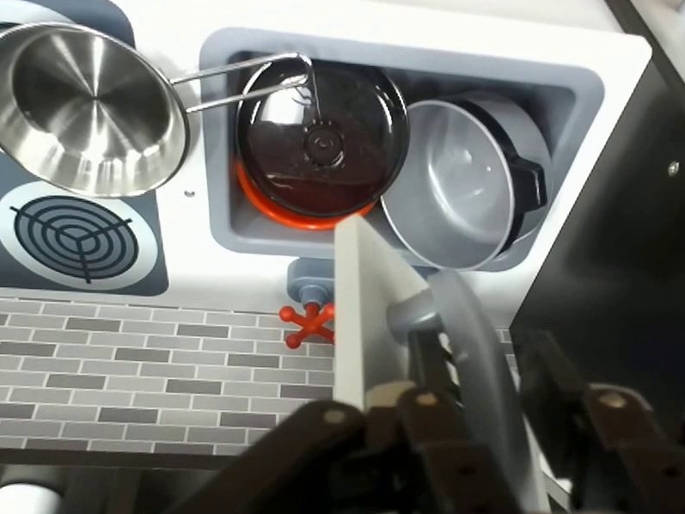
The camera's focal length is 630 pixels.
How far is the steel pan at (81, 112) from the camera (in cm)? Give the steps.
Real size ~ 8.8 cm
Opposite edges: (126, 195), (144, 59)
Size in the image = sqrt((144 - 126)**2 + (195 - 59)**2) = 137 px
Depth = focal length * real size / size in the image = 630 * 8.8 / 137 = 40.5 cm
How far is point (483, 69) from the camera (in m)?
0.388
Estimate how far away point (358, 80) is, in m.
0.405
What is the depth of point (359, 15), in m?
0.365
